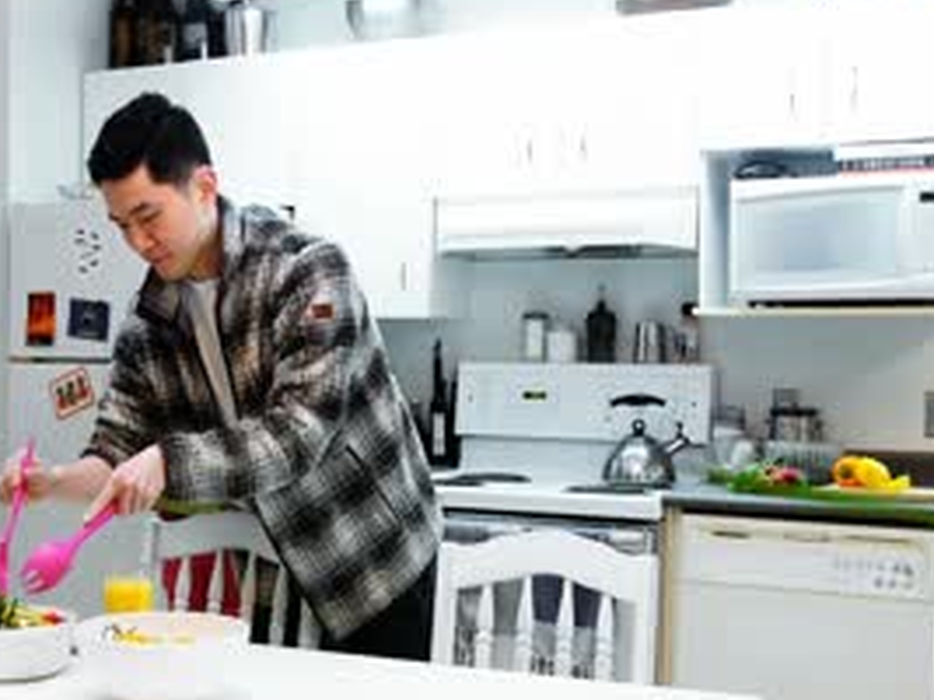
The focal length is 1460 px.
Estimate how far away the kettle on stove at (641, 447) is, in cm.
376.6
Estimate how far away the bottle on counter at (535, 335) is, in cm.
416.8
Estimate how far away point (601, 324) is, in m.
4.094
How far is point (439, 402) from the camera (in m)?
4.289
